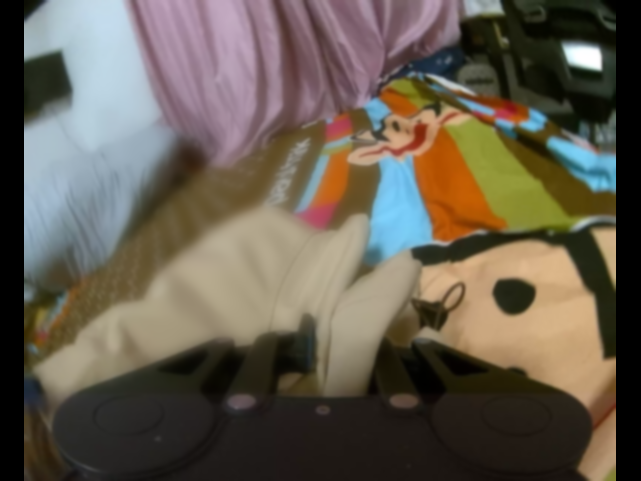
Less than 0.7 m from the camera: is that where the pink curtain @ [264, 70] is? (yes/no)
No
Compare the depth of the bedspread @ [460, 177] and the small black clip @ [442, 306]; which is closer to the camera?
The small black clip
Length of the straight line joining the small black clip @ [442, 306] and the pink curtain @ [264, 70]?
Approximately 1.188 m
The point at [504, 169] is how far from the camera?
Approximately 0.290 m
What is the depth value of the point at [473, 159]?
Approximately 0.328 m
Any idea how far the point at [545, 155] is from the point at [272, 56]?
Approximately 1.111 m
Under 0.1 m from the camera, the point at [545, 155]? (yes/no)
No
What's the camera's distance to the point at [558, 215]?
Approximately 0.203 m
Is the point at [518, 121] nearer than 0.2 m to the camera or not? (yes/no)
No
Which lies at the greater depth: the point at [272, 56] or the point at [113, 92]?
The point at [113, 92]
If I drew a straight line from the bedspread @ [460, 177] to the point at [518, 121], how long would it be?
Approximately 0.193 m
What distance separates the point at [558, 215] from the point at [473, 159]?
Approximately 0.159 m
